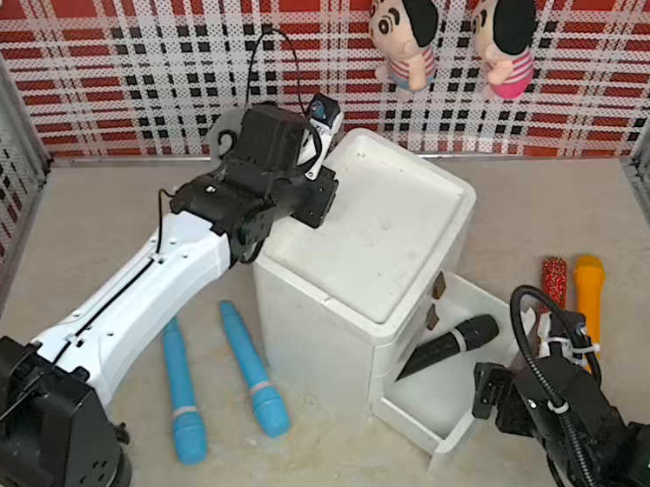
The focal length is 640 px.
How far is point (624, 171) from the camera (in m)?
1.225
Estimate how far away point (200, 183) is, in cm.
60.9
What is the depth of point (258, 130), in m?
0.624
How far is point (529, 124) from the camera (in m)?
1.241
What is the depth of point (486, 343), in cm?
94.8
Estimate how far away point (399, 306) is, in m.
0.741
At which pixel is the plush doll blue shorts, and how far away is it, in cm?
(404, 23), 93.0 cm
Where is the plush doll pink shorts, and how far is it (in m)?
(505, 20), 0.944 m
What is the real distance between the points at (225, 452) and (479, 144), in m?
0.762
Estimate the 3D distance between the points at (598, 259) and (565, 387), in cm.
55.9
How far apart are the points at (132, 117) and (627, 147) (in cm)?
96.9
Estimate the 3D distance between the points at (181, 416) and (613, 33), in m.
0.921
